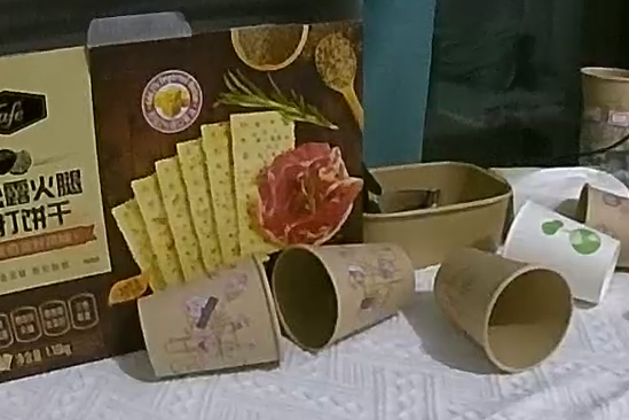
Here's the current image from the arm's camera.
true width of the paper cup seen at <518, 310> = 9.4 centimetres.
depth reading for the paper cup seen at <518, 310> = 48.2 centimetres.
the cracker box seen at <72, 171> to the paper cup seen at <518, 310> straight line = 31.0 centimetres.
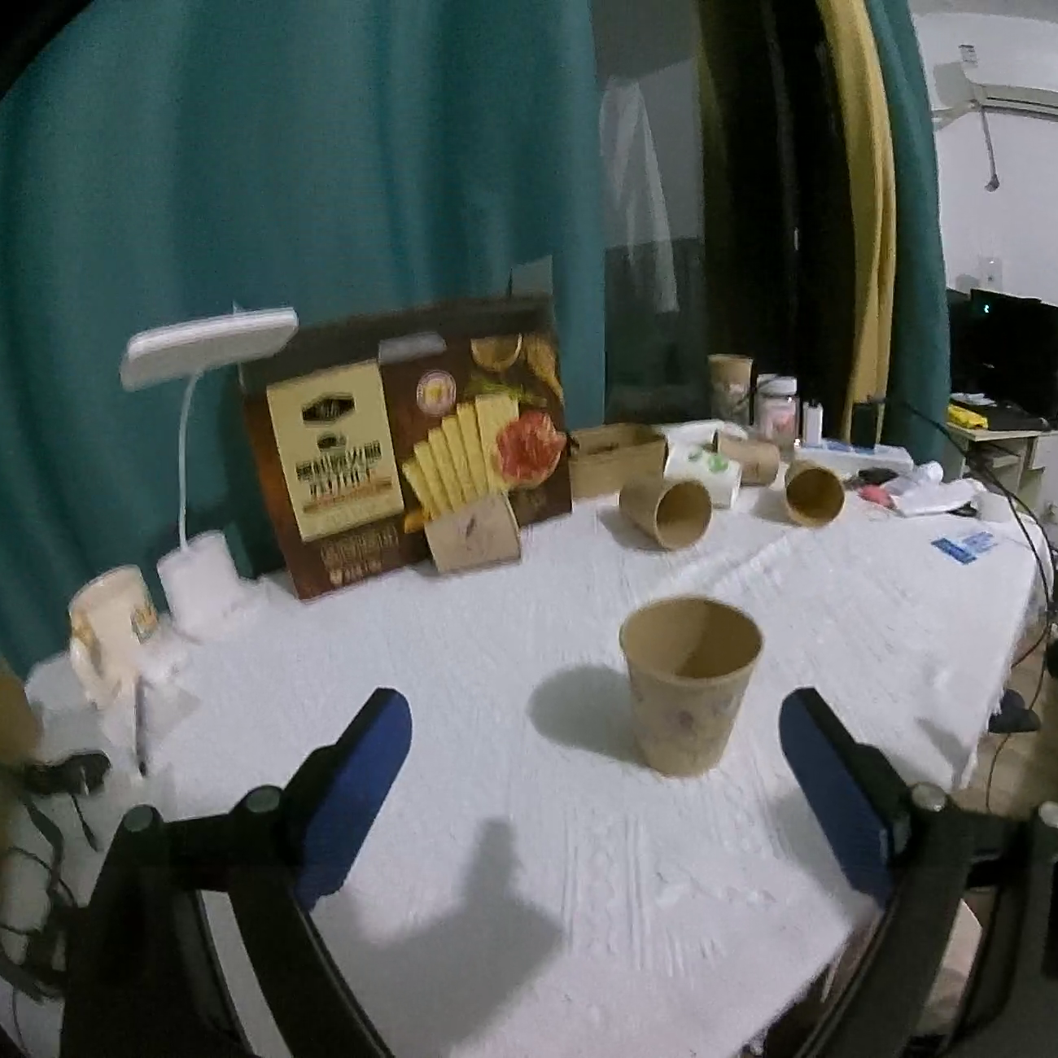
depth reading for the tan paper cup seen at <691, 652> = 28.5 centimetres.
the tan paper cup seen at <691, 652> to the white desk lamp seen at <203, 585> straight line = 46.1 centimetres.
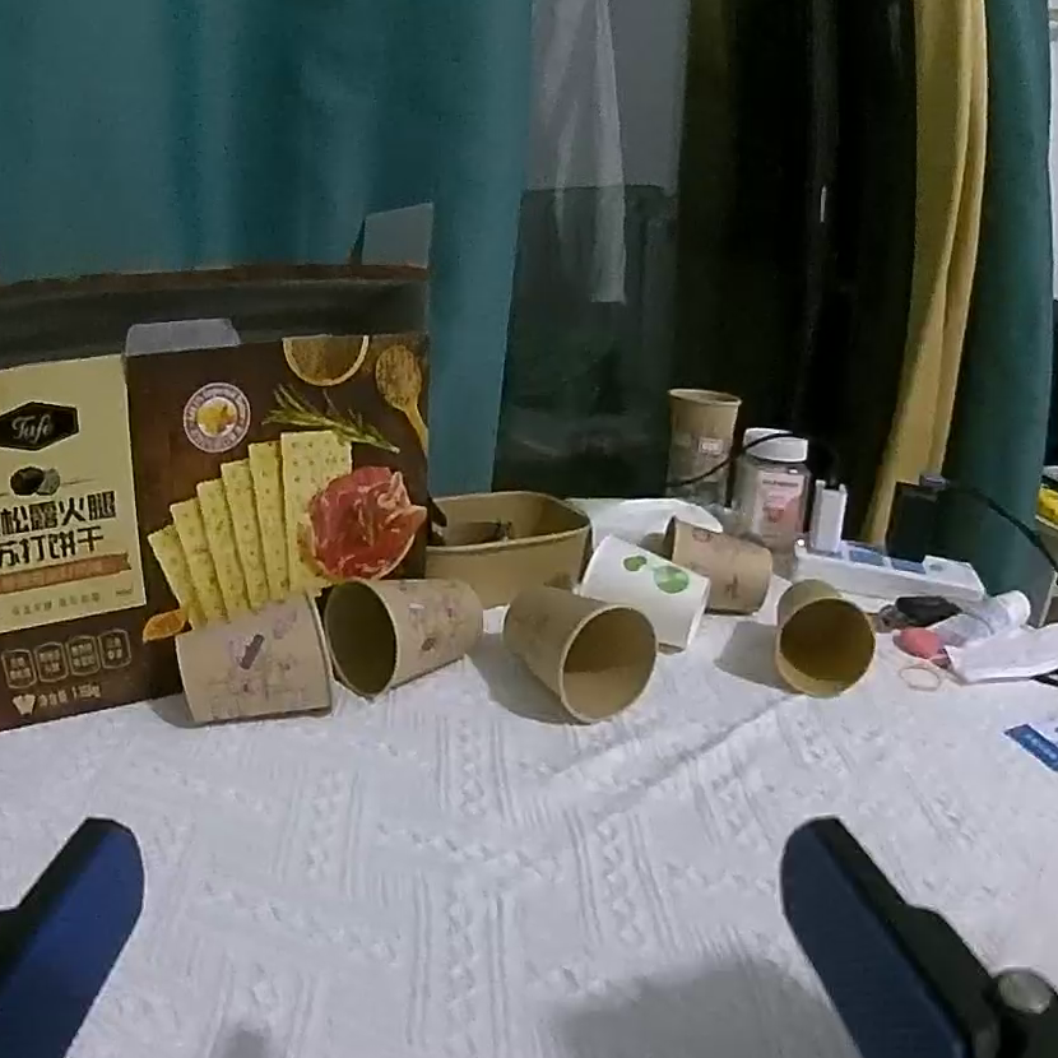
depth reading for the paper cup seen at <592, 654> = 48.6 centimetres.
the brown paper tub seen at <825, 643> to the paper cup seen at <592, 654> straight line = 17.2 centimetres.
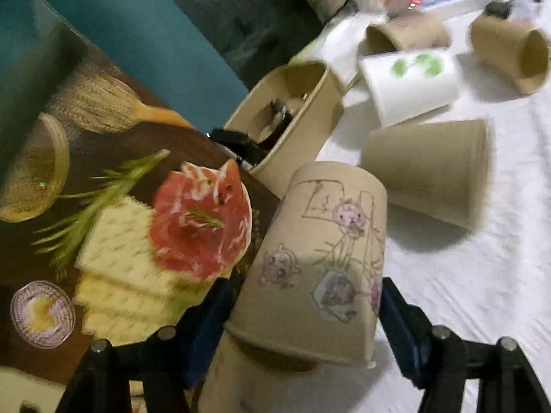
depth reading for the paper cup seen at <308, 301> = 8.9 centimetres.
the brown paper tub seen at <317, 116> to the paper cup seen at <308, 301> straight line = 21.0 centimetres.
